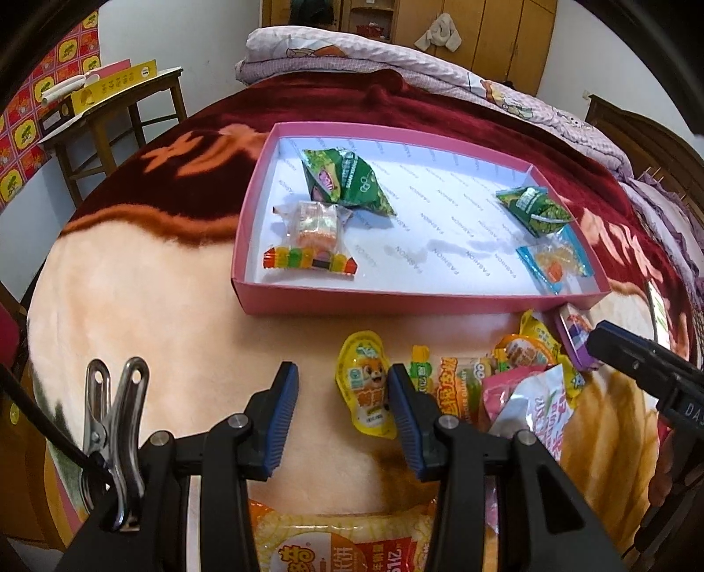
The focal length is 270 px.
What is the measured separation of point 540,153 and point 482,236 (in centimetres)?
51.8

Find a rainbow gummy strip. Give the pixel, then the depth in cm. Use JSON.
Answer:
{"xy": [307, 259], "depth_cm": 14.6}

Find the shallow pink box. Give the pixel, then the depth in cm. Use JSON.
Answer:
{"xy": [422, 303], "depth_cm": 12.4}

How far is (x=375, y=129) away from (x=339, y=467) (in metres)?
0.25

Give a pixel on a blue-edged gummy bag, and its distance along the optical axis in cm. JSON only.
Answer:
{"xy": [556, 259], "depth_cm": 16.7}

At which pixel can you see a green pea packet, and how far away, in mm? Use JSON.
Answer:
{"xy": [348, 184], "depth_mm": 160}

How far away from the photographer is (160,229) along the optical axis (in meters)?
0.17

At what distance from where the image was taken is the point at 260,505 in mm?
82

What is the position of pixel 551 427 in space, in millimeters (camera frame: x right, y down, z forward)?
(88, 52, 77)

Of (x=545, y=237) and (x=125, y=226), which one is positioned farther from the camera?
(x=545, y=237)

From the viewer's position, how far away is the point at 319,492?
0.317 ft

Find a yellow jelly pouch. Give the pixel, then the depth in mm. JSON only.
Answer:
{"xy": [365, 392], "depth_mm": 108}

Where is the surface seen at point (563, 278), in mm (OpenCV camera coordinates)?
(175, -18, 158)

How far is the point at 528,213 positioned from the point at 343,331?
0.20 meters

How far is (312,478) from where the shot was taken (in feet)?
0.33

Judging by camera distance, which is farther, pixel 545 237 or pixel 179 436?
pixel 545 237

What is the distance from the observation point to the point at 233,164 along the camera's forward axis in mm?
210

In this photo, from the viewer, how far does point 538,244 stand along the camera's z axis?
0.614 ft

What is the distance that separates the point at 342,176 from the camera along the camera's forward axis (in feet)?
0.52

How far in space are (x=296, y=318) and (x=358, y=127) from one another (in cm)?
18.0

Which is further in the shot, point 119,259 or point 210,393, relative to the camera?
point 119,259

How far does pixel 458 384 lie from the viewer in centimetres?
10.6

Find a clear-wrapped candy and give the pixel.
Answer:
(314, 221)
